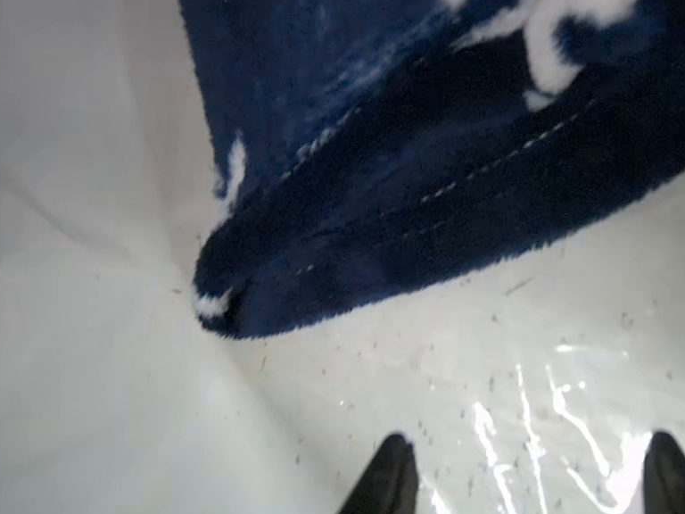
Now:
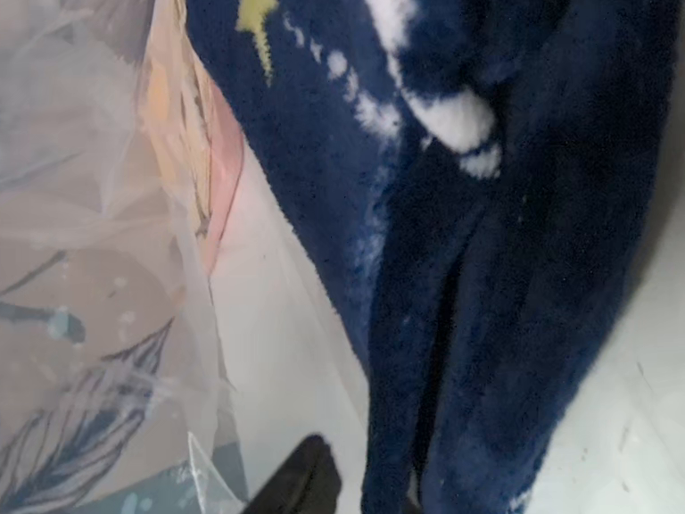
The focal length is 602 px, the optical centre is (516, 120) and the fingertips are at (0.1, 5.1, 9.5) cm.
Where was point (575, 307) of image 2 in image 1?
[532, 227]
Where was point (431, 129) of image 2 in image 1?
[535, 68]
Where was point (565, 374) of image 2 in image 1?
[489, 258]
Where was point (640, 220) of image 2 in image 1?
[620, 207]
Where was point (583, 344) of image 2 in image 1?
[517, 249]
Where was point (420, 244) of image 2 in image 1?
[438, 115]
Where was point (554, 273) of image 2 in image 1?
[532, 197]
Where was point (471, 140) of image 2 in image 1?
[554, 89]
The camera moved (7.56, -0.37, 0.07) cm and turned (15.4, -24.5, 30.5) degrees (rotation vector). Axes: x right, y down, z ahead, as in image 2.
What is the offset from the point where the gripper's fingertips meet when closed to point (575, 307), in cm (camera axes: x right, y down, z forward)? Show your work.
Match in image 1: (532, 227)
Lens distortion: small
With the camera's turn undone = (532, 227) rotated by (-15.4, 24.5, -30.5) degrees = (931, 321)
Shift in x = 931 - 575 = 356 px
Pixels from centre = 931 - 516 = 415 px
Depth = (focal length * move right - pixels from centre * move ahead) / shift = (602 * 7.56 - 415 * 0.07) / 356 = (4551.12 - 29.05) / 356 = 4522.07 / 356 = 12.7 cm
Right of the camera ≈ 1.2 cm
Down from the camera ≈ 3.7 cm
From the fingertips = (right, down, depth) - fingertips = (1.2, 3.7, 12.7) - (0.1, 5.1, 9.5) = (1.1, -1.4, 3.2) cm
Between the fingers? no
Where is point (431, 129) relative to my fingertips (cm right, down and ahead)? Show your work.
Match in image 1: (535, 68)
Lens distortion: small
With the camera's turn undone = (535, 68) rotated by (-15.4, 24.5, -30.5) degrees = (815, 152)
Shift in x = 815 - 431 = 384 px
Pixels from centre = 815 - 516 = 299 px
Depth = (focal length * move right - pixels from centre * move ahead) / shift = (602 * 7.56 - 299 * 0.07) / 384 = (4551.12 - 20.93) / 384 = 4530.19 / 384 = 11.8 cm
Right of the camera = (x - centre x) * depth / focal length = (431 - 516) * 11.8 / 602 = -1.7 cm
Down from the camera = (y - centre y) * depth / focal length = (129 - 120) * 11.8 / 602 = 0.2 cm
From the fingertips = (right, down, depth) - fingertips = (-1.7, 0.2, 11.8) - (0.1, 5.1, 9.5) = (-1.8, -4.9, 2.3) cm
Between the fingers? no
